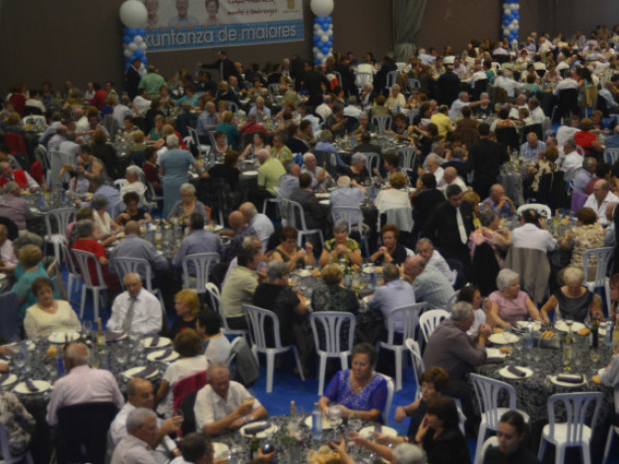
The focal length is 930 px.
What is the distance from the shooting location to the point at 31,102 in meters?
15.1

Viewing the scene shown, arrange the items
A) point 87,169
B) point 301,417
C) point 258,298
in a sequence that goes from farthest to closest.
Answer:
point 87,169 > point 258,298 > point 301,417

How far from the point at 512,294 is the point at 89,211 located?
411 cm

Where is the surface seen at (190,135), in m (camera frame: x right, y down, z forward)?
(-1.75, -1.43, 13.94)

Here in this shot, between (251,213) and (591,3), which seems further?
(591,3)

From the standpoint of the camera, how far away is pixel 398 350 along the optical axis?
7307 mm

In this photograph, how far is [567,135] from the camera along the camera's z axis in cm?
1224

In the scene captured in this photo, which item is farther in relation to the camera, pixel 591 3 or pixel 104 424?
pixel 591 3

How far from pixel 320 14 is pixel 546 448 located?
16813 millimetres

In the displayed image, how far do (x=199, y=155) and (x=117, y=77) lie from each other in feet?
22.1

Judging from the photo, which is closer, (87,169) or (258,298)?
(258,298)

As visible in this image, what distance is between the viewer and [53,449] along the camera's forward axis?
6.17 metres

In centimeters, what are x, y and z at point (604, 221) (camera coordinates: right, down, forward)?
(287, -11, 890)

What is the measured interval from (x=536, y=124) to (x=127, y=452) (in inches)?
374

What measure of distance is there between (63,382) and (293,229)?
3.00m

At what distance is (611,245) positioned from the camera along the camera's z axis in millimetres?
8433

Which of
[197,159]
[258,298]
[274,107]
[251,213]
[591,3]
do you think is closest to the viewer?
[258,298]

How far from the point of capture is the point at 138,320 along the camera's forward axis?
23.5ft

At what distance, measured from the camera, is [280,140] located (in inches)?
448

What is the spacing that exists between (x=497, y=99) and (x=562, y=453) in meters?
12.3

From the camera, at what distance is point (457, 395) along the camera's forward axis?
241 inches

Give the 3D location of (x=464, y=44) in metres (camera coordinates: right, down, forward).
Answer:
(4.39, -5.30, 26.16)

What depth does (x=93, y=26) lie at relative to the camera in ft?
60.4
